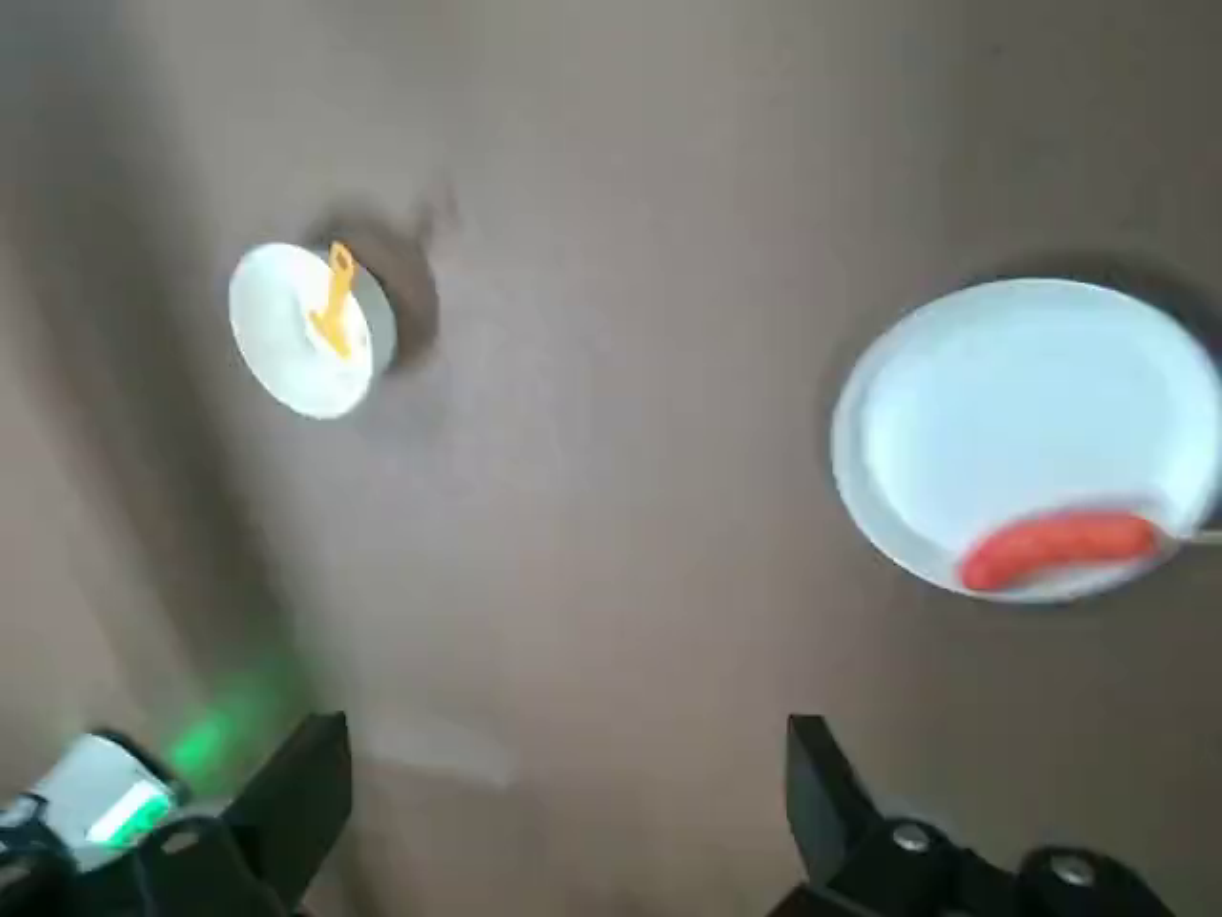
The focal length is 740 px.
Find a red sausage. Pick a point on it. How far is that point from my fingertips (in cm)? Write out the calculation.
Where the fingertips would meet: at (573, 721), depth ≈ 15.6 cm
Red sausage: at (1075, 535), depth ≈ 38.6 cm
Forward = object depth − fingertip depth = 38.6 − 15.6 = 23.0 cm
Right of the fingertips ≈ 25.2 cm
Down from the fingertips ≈ -1.6 cm
Total distance = √(forward² + right² + down²) = √(23.0² + 25.2² + (-1.6)²) = 34.2 cm
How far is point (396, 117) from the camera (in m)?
0.457
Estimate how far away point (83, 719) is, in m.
0.941
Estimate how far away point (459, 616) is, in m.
0.617
